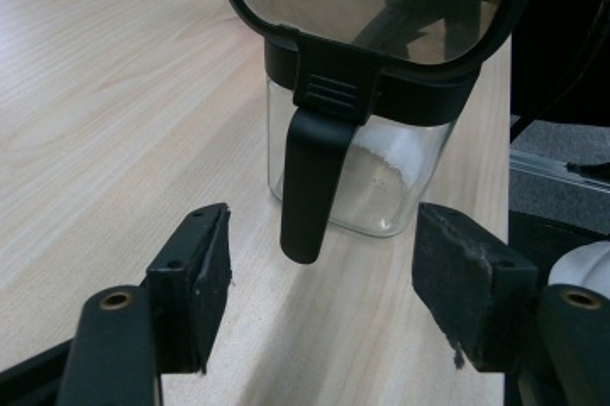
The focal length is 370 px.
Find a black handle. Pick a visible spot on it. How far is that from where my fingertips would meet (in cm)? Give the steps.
Where the fingertips would meet: pixel (324, 227), depth ~ 11.4 cm
Black handle: pixel (321, 132), depth ~ 10.5 cm
Forward = object depth - fingertip depth = 10.5 - 11.4 = -0.9 cm
Right of the fingertips ~ -0.2 cm
Down from the fingertips ~ -2.8 cm
Total distance = sqrt(forward**2 + right**2 + down**2) = sqrt((-0.9)**2 + (-0.2)**2 + (-2.8)**2) = 2.9 cm
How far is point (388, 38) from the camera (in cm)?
9.0
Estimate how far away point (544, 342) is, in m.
0.061
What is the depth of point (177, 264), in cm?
7.2
